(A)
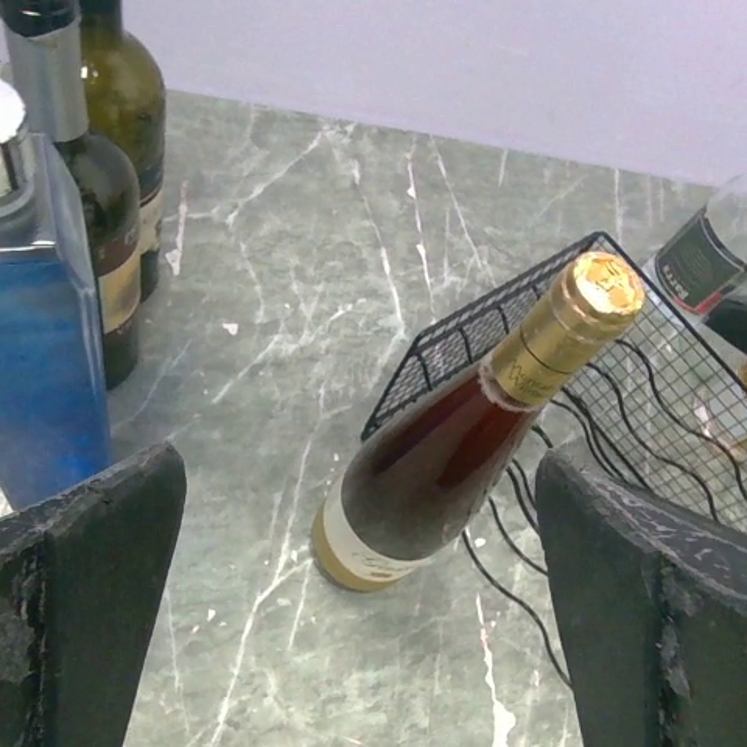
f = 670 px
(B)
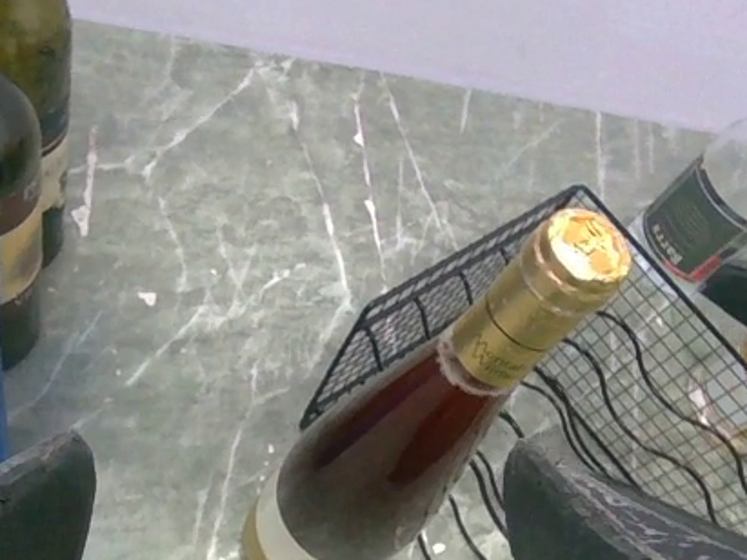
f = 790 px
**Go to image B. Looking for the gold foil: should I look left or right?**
right

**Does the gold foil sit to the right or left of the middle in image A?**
right

